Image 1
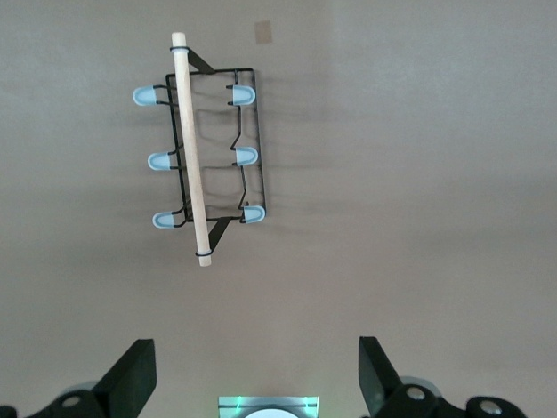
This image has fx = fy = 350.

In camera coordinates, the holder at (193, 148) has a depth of 36.4 centimetres.
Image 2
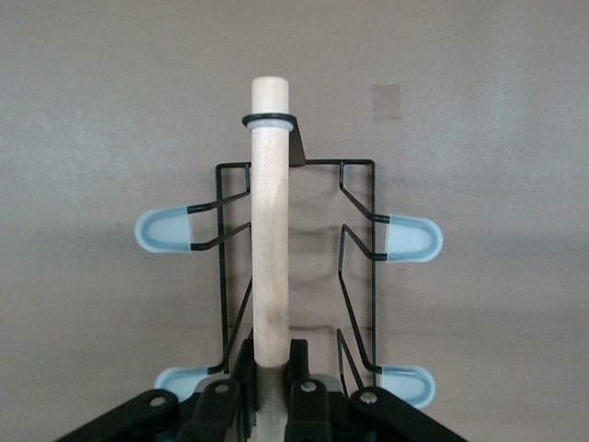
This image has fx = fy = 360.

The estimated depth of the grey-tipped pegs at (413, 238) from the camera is 15.3 centimetres.
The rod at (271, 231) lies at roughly 12.9 centimetres from the camera.
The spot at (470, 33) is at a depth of 28.4 centimetres.
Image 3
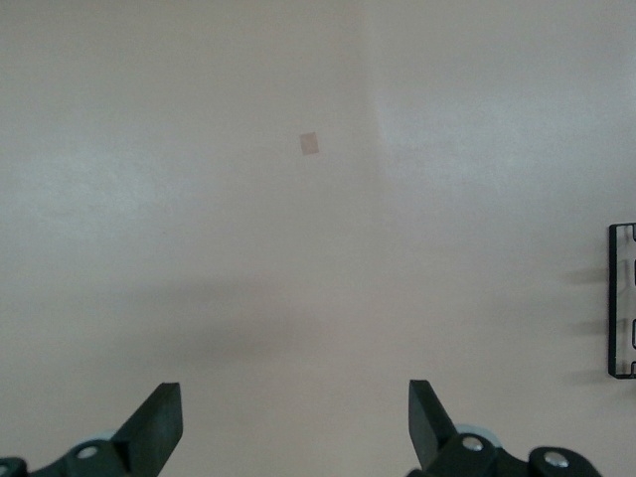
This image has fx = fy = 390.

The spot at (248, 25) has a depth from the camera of 54.3 centimetres.
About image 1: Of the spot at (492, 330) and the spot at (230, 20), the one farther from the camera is the spot at (492, 330).
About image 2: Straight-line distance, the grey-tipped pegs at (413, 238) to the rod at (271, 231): 6.4 centimetres.
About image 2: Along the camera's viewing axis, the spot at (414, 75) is 28.9 centimetres out.
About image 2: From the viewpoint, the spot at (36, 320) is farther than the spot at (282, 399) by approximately 18.7 centimetres.
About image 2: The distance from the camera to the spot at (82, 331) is 32.2 centimetres.
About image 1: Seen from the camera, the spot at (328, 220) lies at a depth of 57.0 centimetres.
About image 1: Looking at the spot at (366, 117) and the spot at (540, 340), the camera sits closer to the spot at (366, 117).
